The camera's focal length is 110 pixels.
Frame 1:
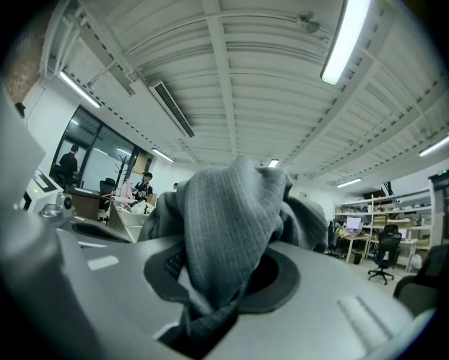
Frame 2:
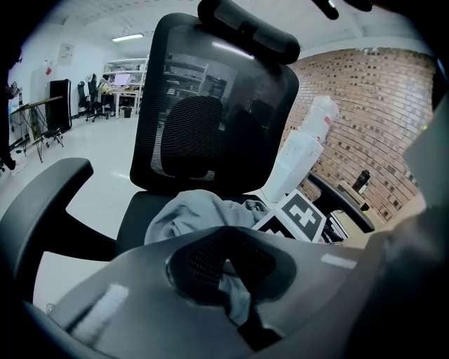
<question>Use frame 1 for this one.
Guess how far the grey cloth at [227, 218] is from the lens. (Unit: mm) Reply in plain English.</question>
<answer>The grey cloth at [227, 218] appears at a camera distance of 73 mm.</answer>
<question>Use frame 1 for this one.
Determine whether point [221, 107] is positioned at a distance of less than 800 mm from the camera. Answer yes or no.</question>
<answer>no</answer>
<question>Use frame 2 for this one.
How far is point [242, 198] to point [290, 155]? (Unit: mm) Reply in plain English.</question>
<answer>Point [242, 198] and point [290, 155] are 1090 mm apart.</answer>
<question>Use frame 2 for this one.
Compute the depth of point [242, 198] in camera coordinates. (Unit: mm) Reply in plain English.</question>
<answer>Point [242, 198] lies at roughly 429 mm from the camera.</answer>
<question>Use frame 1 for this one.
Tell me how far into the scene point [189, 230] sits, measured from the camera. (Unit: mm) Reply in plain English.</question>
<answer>The distance between the camera and point [189, 230] comes out to 72 mm.</answer>
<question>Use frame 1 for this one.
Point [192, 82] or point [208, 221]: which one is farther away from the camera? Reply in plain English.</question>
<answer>Between point [192, 82] and point [208, 221], the more distant from the lens is point [192, 82].</answer>
